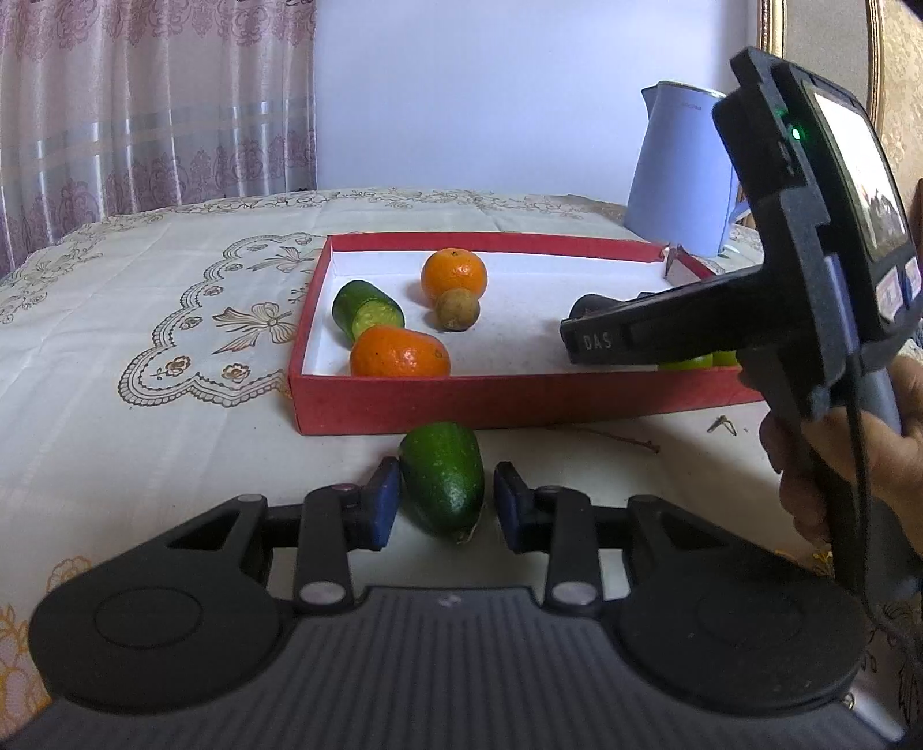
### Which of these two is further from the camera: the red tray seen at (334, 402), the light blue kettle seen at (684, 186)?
light blue kettle

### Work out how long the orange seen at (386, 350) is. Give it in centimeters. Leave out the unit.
4.3

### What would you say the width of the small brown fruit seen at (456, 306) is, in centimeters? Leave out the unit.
2.6

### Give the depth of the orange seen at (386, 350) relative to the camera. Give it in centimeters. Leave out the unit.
18.0

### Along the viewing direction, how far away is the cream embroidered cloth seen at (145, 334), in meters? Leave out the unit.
0.246

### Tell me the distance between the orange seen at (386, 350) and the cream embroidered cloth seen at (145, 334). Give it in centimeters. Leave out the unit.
19.8

